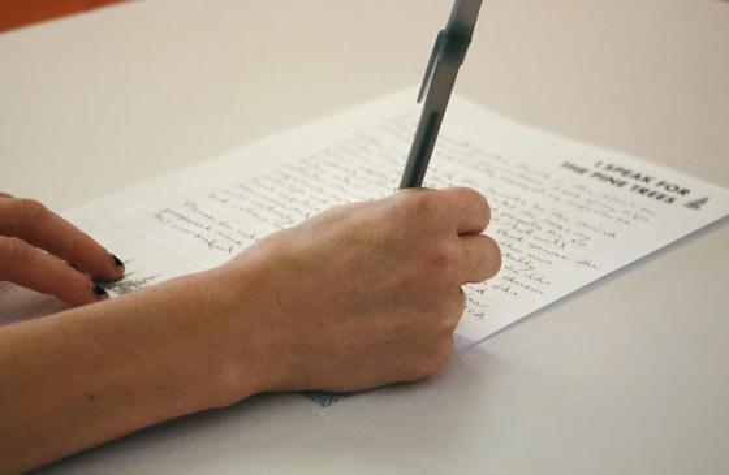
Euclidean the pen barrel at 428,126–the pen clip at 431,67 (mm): 21
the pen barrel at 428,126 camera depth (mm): 495
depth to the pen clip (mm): 495
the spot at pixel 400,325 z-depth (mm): 484
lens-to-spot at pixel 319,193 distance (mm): 624
